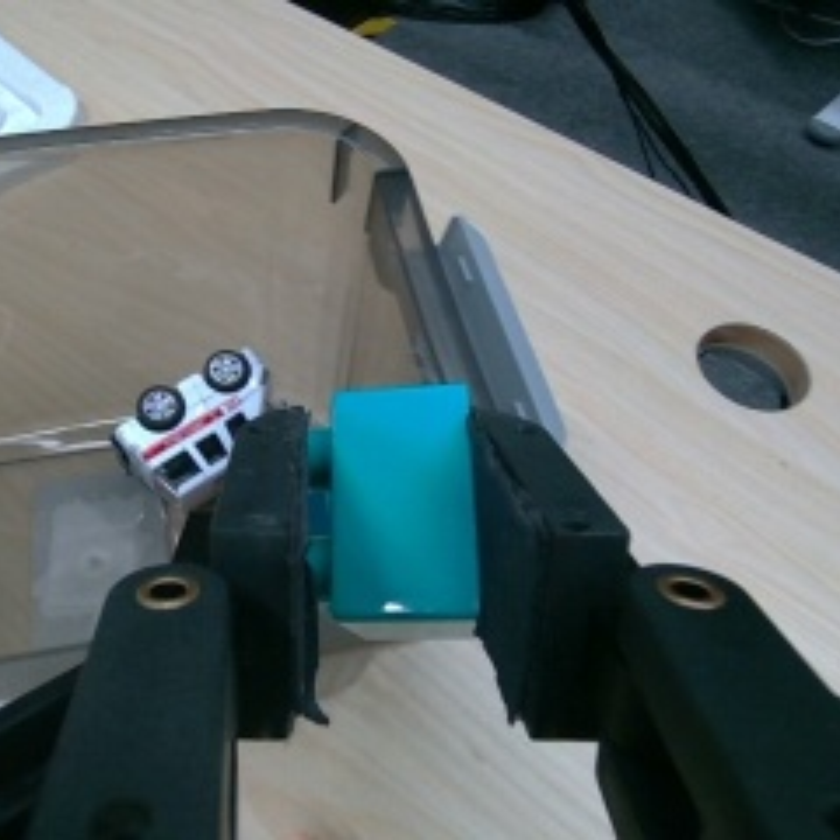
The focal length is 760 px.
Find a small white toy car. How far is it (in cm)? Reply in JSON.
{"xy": [176, 442], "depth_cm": 26.8}
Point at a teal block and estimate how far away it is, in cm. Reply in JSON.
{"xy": [400, 449], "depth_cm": 9.6}
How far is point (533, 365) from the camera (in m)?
0.201
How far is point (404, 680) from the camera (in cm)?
26.6
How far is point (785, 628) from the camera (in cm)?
27.7
